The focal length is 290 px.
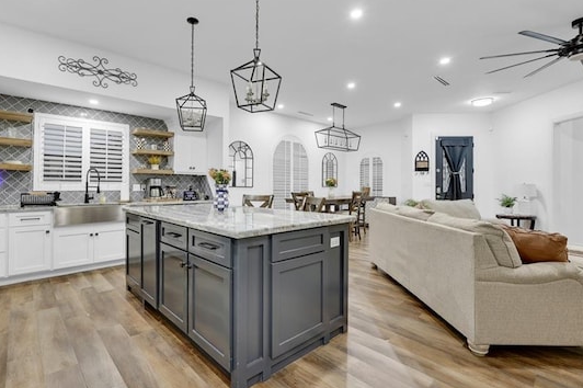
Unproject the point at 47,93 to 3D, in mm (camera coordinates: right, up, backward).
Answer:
(-3331, 1368, -3734)

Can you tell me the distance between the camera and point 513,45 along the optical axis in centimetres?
412

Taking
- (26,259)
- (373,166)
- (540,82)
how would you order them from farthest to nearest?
(373,166) > (540,82) > (26,259)

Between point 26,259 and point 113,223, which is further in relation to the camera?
point 113,223

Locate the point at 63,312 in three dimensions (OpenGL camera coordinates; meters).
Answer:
(-2.26, -1.17, -2.77)

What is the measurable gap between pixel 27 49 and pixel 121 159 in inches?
76.3

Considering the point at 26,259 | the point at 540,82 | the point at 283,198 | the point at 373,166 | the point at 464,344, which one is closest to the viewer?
the point at 464,344

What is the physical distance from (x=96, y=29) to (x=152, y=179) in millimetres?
2426

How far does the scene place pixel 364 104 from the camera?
23.0 feet

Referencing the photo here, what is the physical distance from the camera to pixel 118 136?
15.7 feet

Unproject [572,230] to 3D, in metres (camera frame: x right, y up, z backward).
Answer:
(5.21, -0.67, -5.95)

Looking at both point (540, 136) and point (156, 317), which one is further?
point (540, 136)

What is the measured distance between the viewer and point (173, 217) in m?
2.38

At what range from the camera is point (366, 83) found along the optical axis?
5.58 m

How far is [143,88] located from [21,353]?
354 centimetres

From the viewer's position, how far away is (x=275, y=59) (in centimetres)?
441

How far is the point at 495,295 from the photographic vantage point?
228 centimetres

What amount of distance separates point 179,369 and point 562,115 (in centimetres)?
743

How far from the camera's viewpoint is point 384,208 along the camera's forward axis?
417cm

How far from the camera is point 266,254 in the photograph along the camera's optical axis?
1923 millimetres

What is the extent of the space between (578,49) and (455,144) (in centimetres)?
438

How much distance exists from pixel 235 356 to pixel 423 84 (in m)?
5.65

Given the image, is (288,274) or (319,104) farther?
(319,104)
